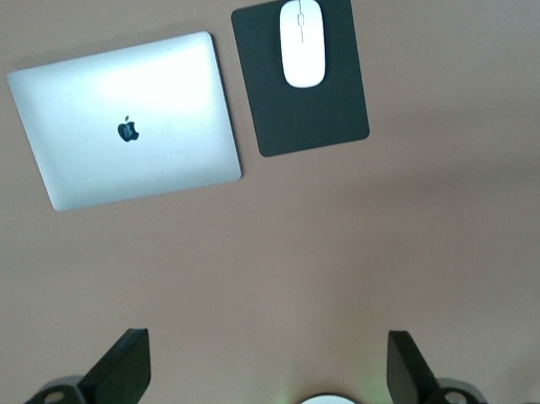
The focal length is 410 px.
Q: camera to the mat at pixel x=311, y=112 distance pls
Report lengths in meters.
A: ~0.582 meters
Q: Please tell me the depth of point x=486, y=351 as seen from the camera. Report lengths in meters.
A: ~0.669 meters
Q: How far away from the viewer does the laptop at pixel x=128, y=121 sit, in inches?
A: ~23.7 inches
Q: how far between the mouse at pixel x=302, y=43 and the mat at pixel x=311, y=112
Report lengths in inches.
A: ~3.8 inches
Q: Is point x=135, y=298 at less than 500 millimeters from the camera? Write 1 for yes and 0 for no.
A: 0
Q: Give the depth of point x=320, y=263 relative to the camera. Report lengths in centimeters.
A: ~64.8 centimeters
